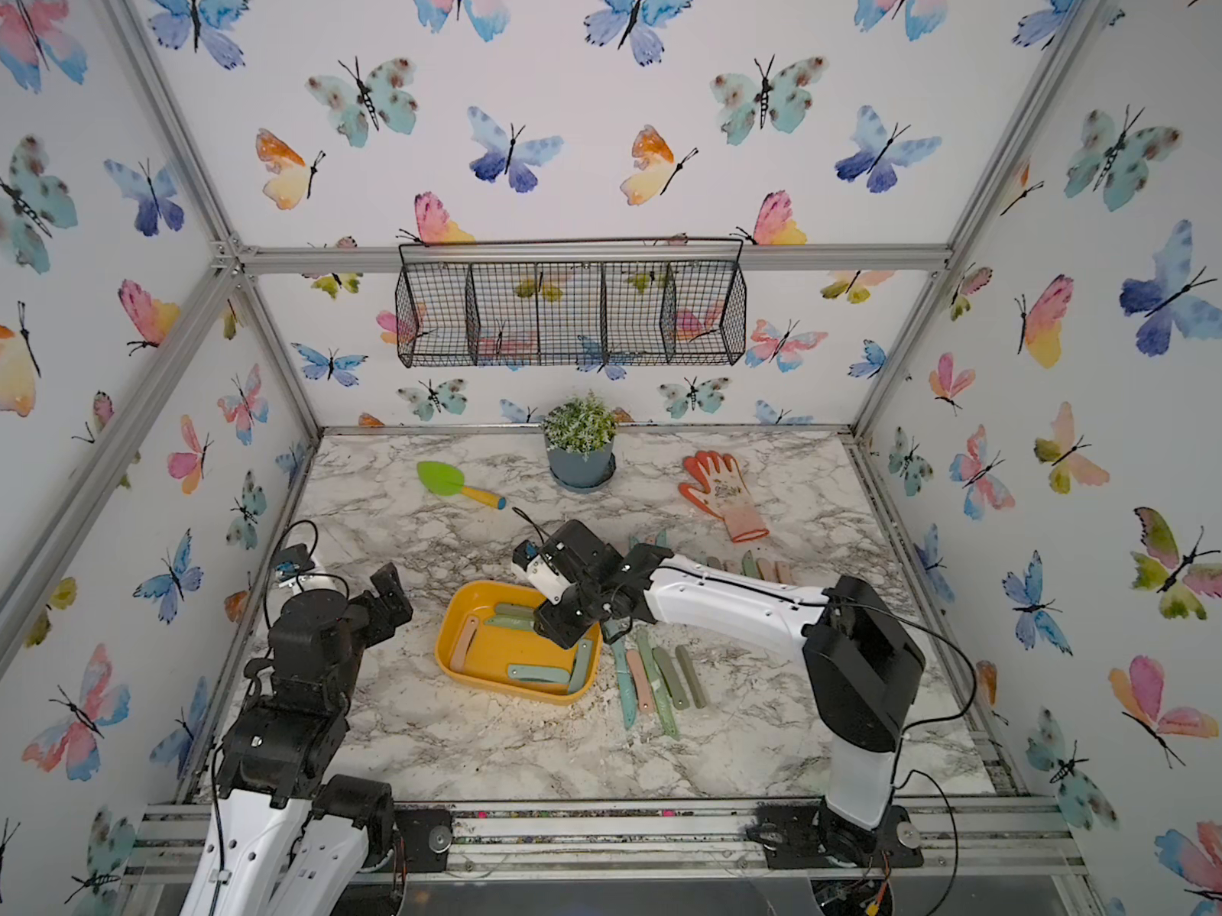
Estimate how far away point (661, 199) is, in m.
0.908
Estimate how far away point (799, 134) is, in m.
0.838
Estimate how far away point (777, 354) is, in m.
1.141
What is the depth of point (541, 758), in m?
0.825
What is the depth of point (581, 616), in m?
0.741
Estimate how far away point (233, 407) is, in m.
1.005
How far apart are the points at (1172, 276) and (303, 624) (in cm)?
96.4
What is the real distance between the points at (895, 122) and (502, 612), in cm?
94.0
